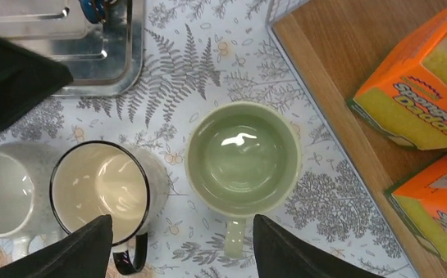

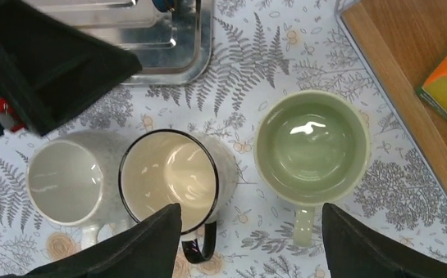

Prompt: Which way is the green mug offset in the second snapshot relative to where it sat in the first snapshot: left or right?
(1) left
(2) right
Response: (2)

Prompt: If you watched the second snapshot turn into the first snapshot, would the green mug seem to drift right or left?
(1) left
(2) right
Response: (1)

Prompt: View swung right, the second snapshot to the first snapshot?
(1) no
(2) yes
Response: (2)

